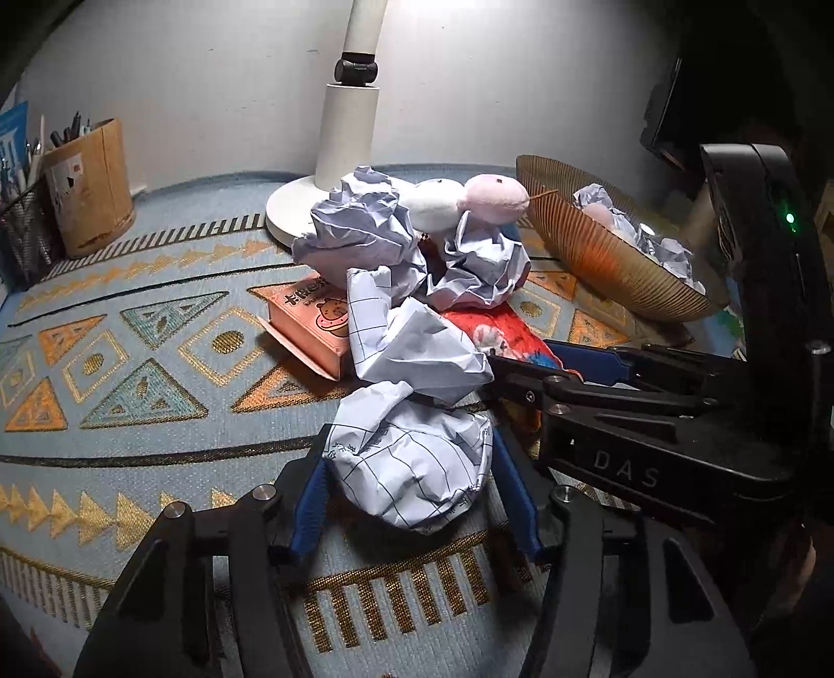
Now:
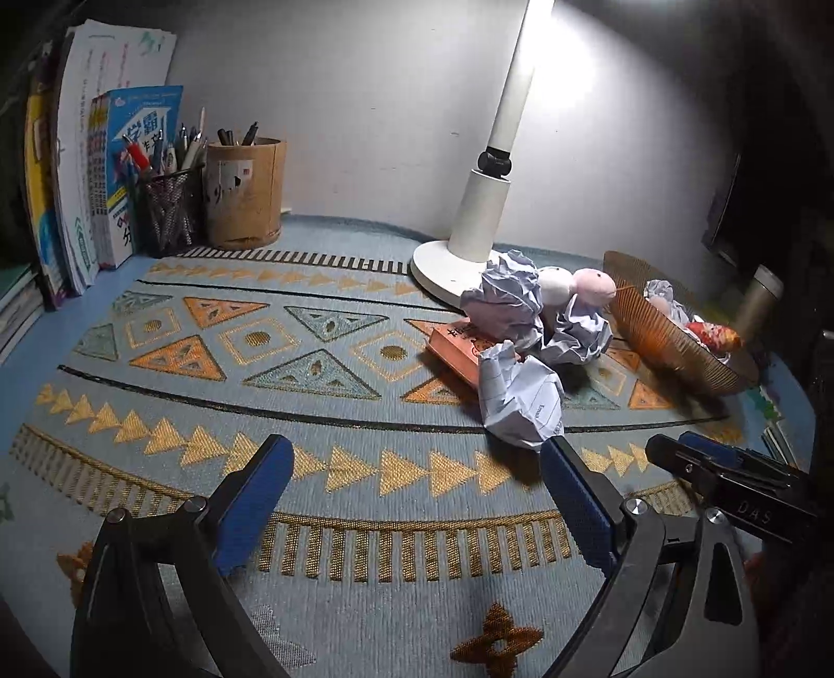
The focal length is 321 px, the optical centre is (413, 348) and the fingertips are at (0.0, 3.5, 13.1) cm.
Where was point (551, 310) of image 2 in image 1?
[437, 237]
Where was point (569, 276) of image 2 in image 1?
[458, 188]
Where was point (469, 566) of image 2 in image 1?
[341, 635]
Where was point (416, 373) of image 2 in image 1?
[253, 365]
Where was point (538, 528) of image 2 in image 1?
[434, 571]
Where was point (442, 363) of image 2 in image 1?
[281, 345]
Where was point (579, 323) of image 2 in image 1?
[475, 252]
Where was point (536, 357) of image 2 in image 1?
[426, 306]
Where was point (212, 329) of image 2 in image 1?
[58, 364]
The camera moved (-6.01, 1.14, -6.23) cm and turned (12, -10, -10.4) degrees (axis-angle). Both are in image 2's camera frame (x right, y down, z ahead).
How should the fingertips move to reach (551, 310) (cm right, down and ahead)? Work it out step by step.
Match in image 1: (437, 237)
Lens distortion: too large to triangulate
Depth by eye ≈ 24.8 cm
Right of the camera ≈ 11.4 cm
Down from the camera ≈ -3.2 cm
From the fingertips = (right, down, depth) - fingertips = (11.4, -3.2, 24.8) - (0.0, 3.5, 13.1) = (11.4, -6.7, 11.7) cm
Is that point where the fingertips would close? no
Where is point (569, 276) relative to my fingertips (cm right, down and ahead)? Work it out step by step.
Match in image 1: (458, 188)
Lens distortion: too large to triangulate
Depth by eye ≈ 23.9 cm
Right of the camera ≈ 12.9 cm
Down from the camera ≈ -6.0 cm
From the fingertips = (right, down, depth) - fingertips = (12.9, -6.0, 23.9) - (0.0, 3.5, 13.1) = (12.9, -9.5, 10.8) cm
Is that point where the fingertips would close? no
